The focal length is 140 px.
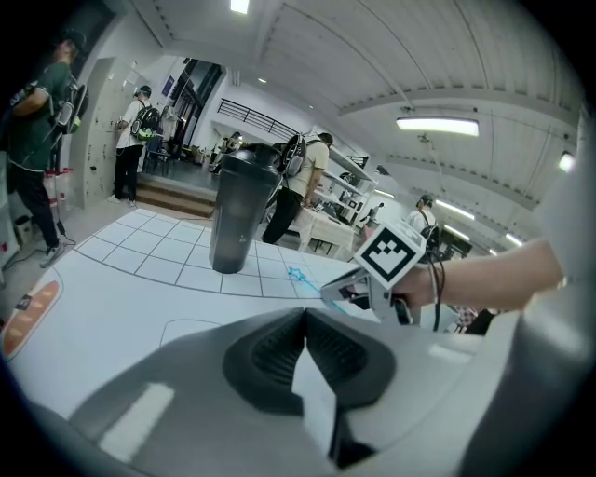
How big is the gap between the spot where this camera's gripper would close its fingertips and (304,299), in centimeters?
16.5

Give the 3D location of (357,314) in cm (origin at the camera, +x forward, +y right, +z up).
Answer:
(27.7, 12.1, -16.8)

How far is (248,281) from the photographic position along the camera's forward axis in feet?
0.786

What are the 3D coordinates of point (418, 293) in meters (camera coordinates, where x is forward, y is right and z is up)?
(0.163, 0.170, -0.081)

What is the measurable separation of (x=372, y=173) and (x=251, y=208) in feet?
13.482

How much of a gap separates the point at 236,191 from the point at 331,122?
11.490 ft

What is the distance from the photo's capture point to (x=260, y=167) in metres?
0.168

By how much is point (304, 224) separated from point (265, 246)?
1.099 meters

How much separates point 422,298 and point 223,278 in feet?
1.042

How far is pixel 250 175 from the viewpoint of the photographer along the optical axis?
16.7 cm

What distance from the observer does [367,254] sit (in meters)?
0.177

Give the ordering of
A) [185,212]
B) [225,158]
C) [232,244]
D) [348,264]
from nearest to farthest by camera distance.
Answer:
1. [225,158]
2. [232,244]
3. [348,264]
4. [185,212]

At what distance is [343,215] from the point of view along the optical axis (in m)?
3.715

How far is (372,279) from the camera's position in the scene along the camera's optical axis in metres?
0.179

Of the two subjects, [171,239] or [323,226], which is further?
[323,226]

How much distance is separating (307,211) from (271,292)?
1.327 metres

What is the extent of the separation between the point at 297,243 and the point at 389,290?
8.056ft

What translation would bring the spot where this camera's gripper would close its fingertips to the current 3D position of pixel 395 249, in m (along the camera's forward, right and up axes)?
(0.046, 0.107, 0.040)

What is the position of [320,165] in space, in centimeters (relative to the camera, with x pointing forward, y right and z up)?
(132.8, 18.9, 74.5)

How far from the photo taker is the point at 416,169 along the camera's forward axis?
278.2 cm

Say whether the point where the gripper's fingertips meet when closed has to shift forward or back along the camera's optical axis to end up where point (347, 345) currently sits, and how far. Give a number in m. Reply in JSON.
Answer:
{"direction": "back", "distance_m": 0.040}

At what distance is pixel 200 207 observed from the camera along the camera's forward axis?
1950mm

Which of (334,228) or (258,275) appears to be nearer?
(258,275)

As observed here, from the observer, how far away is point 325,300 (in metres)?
0.282

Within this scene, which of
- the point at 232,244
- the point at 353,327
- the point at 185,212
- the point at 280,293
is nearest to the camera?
the point at 353,327

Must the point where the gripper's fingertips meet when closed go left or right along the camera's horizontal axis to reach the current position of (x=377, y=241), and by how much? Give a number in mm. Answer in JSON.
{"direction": "right", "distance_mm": 89}

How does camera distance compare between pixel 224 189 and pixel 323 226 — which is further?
pixel 323 226
